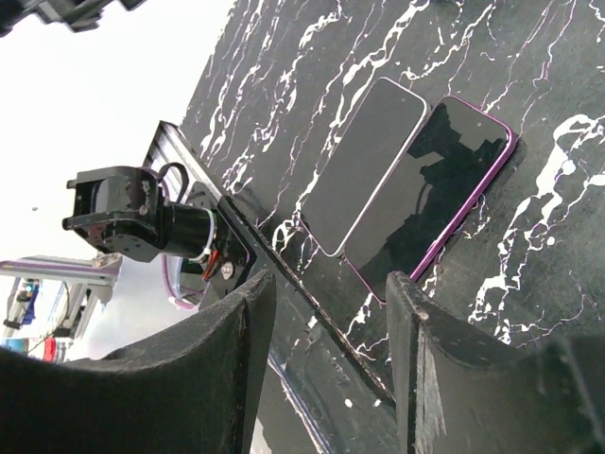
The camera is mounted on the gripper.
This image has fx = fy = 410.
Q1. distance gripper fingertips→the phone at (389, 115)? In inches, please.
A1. 8.2 inches

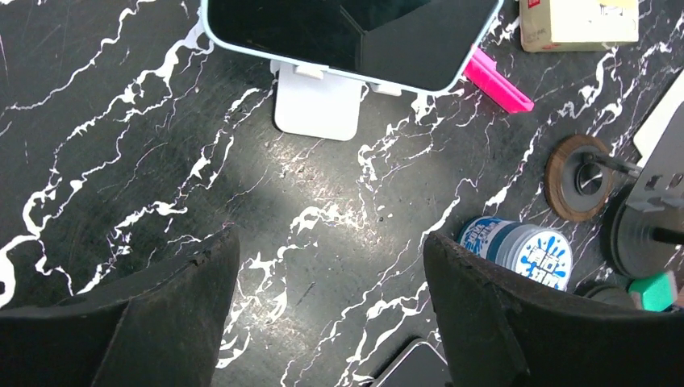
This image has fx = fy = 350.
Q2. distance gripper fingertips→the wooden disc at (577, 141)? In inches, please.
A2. 13.3 inches

